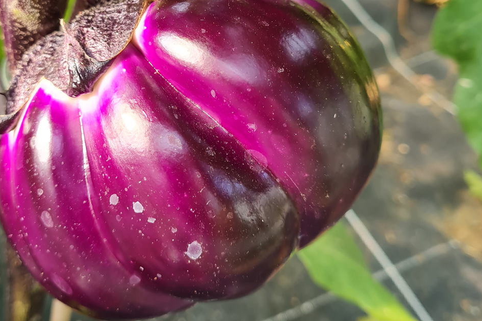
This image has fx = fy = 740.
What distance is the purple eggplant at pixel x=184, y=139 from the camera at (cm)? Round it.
20
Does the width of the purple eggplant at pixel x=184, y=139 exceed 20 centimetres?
Nope.
